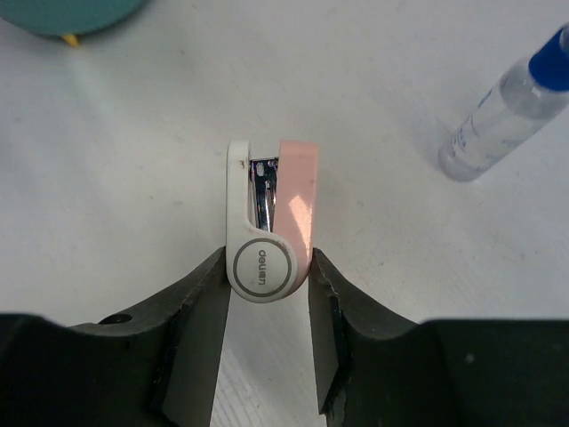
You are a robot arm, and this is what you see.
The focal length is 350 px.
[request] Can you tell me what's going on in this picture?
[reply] A black two-fingered gripper is at a small pink and white stapler above a pale surface, with a clear blue-capped bottle off to the right and part of a teal object at the top left.
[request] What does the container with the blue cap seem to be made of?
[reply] Clear plastic
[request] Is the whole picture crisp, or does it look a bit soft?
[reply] It looks a bit soft, especially towards the edges of the photo.
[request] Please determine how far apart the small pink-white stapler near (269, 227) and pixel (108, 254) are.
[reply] As the crow flies, the small pink-white stapler near (269, 227) to pixel (108, 254) is 147 mm.
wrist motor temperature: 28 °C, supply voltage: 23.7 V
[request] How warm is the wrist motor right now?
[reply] 28 °C
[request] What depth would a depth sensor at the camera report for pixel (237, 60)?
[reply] The range from the camera to pixel (237, 60) is 268 mm.
